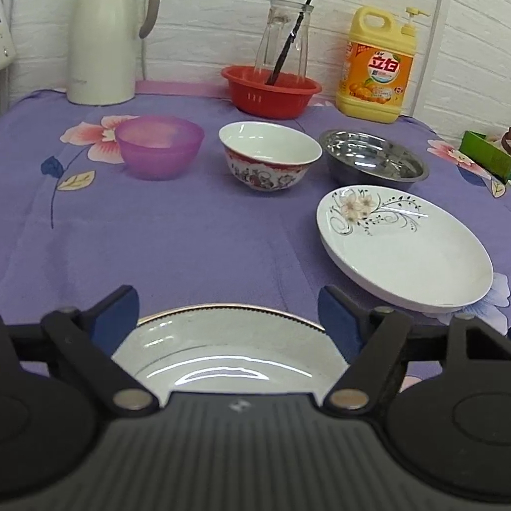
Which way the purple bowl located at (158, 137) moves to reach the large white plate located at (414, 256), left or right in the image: right.
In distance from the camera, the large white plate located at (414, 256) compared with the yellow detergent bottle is closer.
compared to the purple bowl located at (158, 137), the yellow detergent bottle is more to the right in this shot.
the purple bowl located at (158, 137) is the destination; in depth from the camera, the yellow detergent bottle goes closer
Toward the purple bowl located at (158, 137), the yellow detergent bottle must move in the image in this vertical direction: down.
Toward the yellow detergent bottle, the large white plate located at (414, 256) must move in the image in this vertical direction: up.
